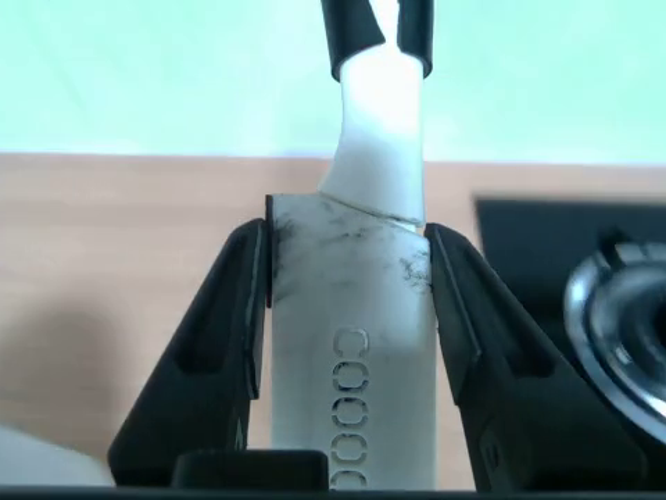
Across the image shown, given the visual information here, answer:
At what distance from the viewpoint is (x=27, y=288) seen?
541mm

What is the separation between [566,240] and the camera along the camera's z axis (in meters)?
0.55

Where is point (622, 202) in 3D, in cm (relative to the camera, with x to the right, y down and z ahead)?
(36.0, -6.0, 57.7)

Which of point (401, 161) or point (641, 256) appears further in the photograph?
point (641, 256)

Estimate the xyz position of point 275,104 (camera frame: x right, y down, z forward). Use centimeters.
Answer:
(-7.0, -17.4, 54.3)

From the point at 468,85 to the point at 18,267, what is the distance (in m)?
0.59

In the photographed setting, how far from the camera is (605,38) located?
451 millimetres

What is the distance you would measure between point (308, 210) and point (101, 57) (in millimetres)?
505

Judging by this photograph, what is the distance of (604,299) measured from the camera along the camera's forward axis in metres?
0.48

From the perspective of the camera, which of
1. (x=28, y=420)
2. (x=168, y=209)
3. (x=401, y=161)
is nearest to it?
(x=401, y=161)

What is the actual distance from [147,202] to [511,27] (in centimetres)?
49.7

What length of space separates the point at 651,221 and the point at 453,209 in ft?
0.76

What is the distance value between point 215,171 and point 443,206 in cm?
31.2

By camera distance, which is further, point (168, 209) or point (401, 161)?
point (168, 209)

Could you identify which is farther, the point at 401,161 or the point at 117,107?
the point at 117,107

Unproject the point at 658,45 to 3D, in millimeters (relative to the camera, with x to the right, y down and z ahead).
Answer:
(317, -200, 452)

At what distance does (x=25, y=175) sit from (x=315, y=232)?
2.301 feet

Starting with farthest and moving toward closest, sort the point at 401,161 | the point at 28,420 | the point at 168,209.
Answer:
1. the point at 168,209
2. the point at 28,420
3. the point at 401,161

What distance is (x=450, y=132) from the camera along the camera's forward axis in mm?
552

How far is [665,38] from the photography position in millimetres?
446

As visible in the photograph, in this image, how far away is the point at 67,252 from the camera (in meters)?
0.58

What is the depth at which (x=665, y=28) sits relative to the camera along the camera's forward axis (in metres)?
0.44

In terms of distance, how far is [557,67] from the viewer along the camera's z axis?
18.77 inches
